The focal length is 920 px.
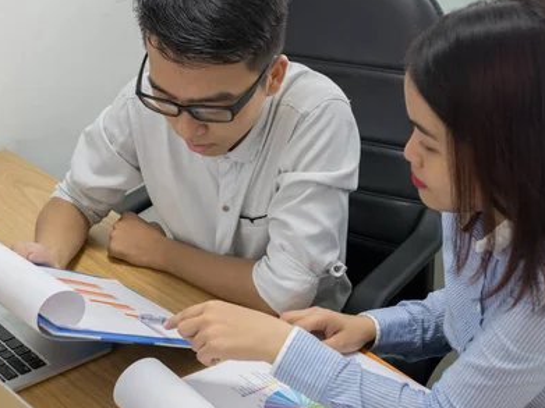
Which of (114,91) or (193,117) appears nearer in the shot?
(193,117)

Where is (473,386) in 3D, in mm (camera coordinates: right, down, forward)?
(228, 207, 1052)

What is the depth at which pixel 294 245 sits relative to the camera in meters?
1.36

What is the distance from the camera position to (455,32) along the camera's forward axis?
3.40 feet

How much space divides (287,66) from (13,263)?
53cm

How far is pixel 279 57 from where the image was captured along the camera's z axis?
4.45ft

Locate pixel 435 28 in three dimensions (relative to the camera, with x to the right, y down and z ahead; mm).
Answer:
(188, -202, 1067)

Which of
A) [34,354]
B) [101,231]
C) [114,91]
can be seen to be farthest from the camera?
[114,91]

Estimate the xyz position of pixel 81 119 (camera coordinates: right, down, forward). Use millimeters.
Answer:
(-427, -190, 2045)

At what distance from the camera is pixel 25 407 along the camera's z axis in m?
0.88

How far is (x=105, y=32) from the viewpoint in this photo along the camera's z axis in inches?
78.9

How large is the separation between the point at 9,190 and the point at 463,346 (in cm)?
92

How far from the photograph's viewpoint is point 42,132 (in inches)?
78.6

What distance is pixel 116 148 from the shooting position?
1.57 m

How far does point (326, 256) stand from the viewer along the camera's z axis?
1.38 meters

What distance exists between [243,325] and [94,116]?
107cm

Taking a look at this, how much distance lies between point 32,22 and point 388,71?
738 mm

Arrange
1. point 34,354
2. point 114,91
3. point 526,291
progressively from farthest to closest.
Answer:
point 114,91, point 34,354, point 526,291

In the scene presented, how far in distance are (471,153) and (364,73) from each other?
28.8 inches

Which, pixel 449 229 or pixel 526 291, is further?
pixel 449 229

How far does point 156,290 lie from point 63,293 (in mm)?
333

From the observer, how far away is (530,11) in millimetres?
1018
